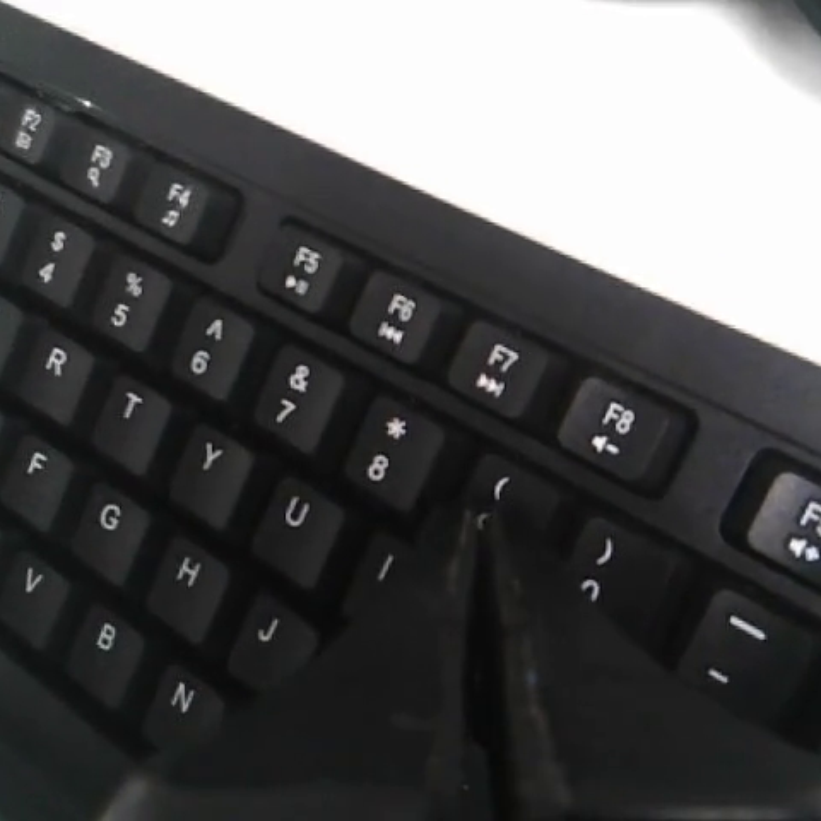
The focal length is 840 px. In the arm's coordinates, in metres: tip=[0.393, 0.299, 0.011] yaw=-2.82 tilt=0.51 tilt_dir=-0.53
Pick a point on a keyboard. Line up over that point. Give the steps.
Keyboard: at (223, 354)
Where the gripper would land: (494, 602)
Offset right in the image ≈ -0.050 m
Offset up in the image ≈ 0.037 m
Image right, in the arm's axes = (cos(yaw), sin(yaw)) = (cos(-2.82), sin(-2.82)) = (-0.949, -0.316)
Image up, in the arm's axes = (-sin(yaw), cos(yaw)) = (0.316, -0.949)
Move = offset right × image right + offset up × image up = -0.050 × (-0.949, -0.316) + 0.037 × (0.316, -0.949) = (0.059, -0.019) m
New position = tip + move = (0.393, 0.299) + (0.059, -0.019) = (0.452, 0.280) m
Length of the move = √(0.059² + (-0.019)²) = 0.062 m
Lined up already (within 0.02 m)? 0.062 ≥ 0.02, so no
